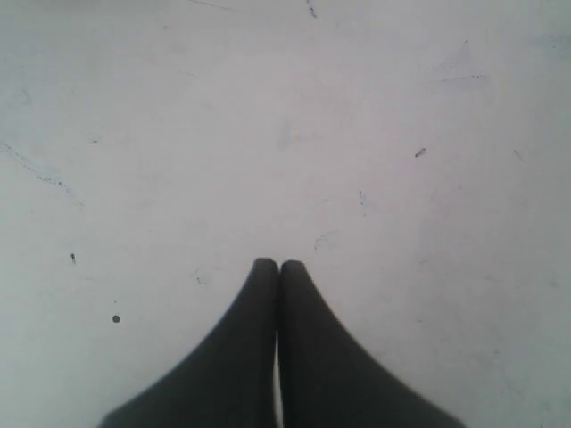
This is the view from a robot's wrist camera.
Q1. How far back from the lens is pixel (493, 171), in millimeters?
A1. It's about 260 mm away.

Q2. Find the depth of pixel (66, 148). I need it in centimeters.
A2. It's 26.5 cm away.

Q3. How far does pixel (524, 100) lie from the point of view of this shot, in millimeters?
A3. About 261 mm from the camera.

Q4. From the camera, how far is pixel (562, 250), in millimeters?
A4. 258 mm or so.

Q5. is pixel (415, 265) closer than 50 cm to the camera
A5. yes

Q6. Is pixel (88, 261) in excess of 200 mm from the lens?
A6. yes

